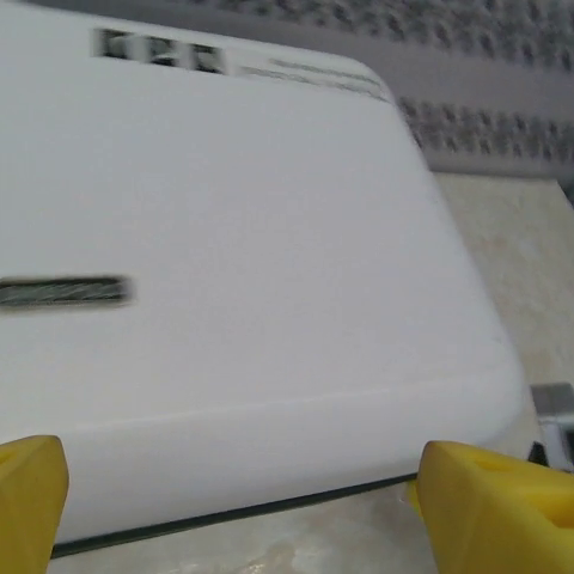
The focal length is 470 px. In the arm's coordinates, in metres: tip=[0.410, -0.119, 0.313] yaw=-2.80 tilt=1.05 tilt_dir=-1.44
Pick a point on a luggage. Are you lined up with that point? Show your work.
Luggage: at (221, 238)
Where the gripper would land, going straight down: (143, 522)
Gap right in the picture ≈ 0.020 m
Gap up in the picture ≈ 0.125 m
Picture right, in the arm's axes = (cos(yaw), sin(yaw)) = (cos(-2.80), sin(-2.80)) = (-0.942, -0.335)
Picture up, in the arm's axes = (-sin(yaw), cos(yaw)) = (0.335, -0.942)
Move = gap right × picture right + gap up × picture up = 0.020 × (-0.942, -0.335) + 0.125 × (0.335, -0.942) = (0.023, -0.124) m
New position = tip + move = (0.410, -0.119) + (0.023, -0.124) = (0.433, -0.243) m
Distance to move = √(0.023² + (-0.124)²) = 0.126 m
Lined up (within 0.02 m)? 0.126 ≥ 0.02, so no
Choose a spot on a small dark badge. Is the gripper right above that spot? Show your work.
Small dark badge: at (59, 291)
Where the gripper would land, going straight down: (143, 522)
Gap right in the picture ≈ -0.048 m
Gap up in the picture ≈ 0.082 m
Picture right, in the arm's axes = (cos(yaw), sin(yaw)) = (cos(-2.80), sin(-2.80)) = (-0.942, -0.335)
Picture up, in the arm's axes = (-sin(yaw), cos(yaw)) = (0.335, -0.942)
Move = gap right × picture right + gap up × picture up = -0.048 × (-0.942, -0.335) + 0.082 × (0.335, -0.942) = (0.073, -0.061) m
New position = tip + move = (0.410, -0.119) + (0.073, -0.061) = (0.483, -0.180) m
Distance to move = √(0.073² + (-0.061)²) = 0.095 m
Lined up (within 0.02 m)? 0.095 ≥ 0.02, so no
